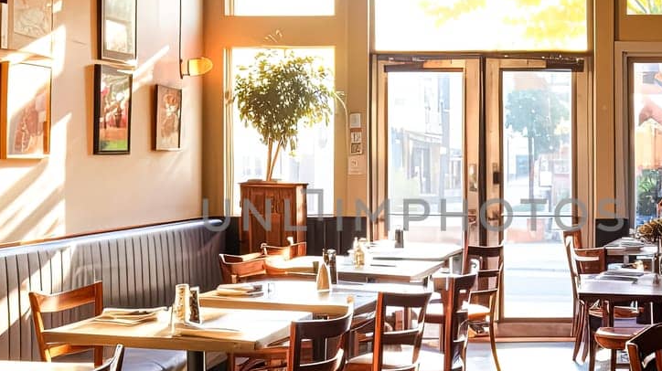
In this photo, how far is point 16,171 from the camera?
603cm

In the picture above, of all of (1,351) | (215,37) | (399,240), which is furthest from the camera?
(215,37)

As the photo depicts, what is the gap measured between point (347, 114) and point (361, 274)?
324 centimetres

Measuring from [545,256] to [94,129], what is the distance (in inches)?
184

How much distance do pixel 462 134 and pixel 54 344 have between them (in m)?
5.73

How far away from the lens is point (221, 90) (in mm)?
9391

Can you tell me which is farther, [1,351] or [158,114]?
[158,114]

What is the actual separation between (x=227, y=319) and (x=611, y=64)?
6008mm

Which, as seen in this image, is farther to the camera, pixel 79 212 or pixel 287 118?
pixel 287 118

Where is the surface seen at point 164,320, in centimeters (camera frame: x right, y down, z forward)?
(-75, 61, 436)

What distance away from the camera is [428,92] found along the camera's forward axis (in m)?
9.47

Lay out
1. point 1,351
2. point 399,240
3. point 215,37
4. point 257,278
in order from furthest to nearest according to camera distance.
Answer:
point 215,37 → point 399,240 → point 257,278 → point 1,351

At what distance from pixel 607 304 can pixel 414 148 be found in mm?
3432

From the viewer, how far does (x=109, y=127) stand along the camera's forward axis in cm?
724

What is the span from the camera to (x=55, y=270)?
601cm

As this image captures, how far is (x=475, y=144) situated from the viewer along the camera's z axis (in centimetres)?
940

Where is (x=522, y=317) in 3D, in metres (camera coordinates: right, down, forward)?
(1.91, 1.32, 9.27)

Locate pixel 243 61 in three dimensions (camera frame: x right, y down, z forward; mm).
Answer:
(-846, -1215, 9444)

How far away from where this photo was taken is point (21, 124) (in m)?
6.02

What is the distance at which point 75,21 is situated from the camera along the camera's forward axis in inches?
267

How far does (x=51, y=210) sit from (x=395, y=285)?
236 centimetres

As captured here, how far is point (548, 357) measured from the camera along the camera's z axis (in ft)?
26.5
